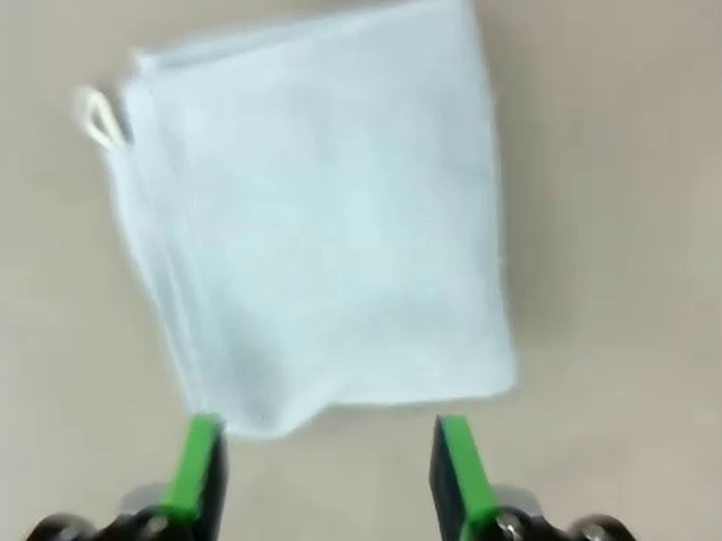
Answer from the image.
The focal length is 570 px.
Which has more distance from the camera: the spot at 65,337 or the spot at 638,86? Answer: the spot at 65,337
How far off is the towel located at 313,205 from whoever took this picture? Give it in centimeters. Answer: 27.6 cm
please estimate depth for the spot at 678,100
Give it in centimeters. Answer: 24.0 cm
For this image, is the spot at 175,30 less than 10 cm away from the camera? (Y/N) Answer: N
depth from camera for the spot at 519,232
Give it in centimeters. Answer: 27.2 cm
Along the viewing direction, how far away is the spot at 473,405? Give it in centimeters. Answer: 30.9 cm
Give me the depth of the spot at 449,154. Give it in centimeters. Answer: 26.1 cm
